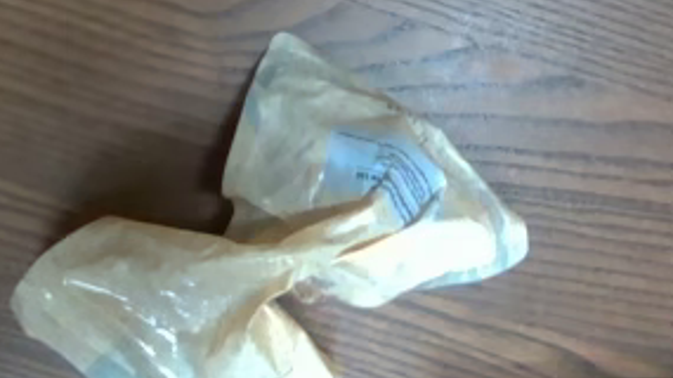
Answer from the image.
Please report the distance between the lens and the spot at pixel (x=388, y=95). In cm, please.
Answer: 35.4cm
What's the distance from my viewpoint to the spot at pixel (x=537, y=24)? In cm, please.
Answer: 35.6cm
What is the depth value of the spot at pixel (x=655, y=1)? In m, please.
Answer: 0.360m
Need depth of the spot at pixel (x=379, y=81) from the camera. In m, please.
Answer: 0.352m
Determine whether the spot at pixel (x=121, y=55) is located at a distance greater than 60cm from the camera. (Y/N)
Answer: N
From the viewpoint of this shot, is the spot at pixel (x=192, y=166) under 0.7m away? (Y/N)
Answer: Y
